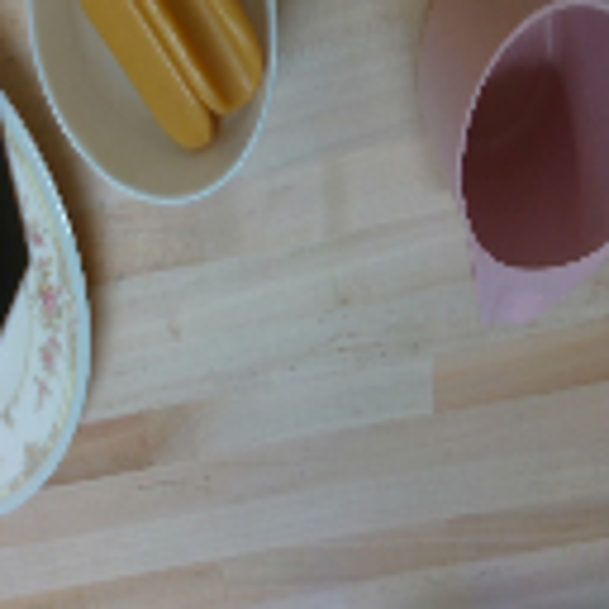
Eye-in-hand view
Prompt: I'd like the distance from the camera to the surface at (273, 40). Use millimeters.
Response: Looks like 275 millimeters.

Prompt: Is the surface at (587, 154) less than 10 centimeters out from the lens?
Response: no

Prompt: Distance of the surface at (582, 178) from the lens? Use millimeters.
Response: It's 267 millimeters away.

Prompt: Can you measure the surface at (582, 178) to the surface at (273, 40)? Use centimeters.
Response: I'd say 14.8 centimeters.

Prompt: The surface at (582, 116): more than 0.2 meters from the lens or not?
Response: yes

